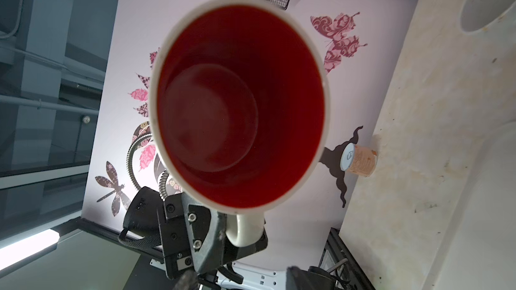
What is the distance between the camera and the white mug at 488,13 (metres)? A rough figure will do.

The depth is 0.25 metres.

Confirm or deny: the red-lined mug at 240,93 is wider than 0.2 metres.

no

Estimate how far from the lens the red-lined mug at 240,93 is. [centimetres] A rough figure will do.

I'd say 16 centimetres.

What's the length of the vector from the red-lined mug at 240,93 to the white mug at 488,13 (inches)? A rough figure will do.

13 inches or so.

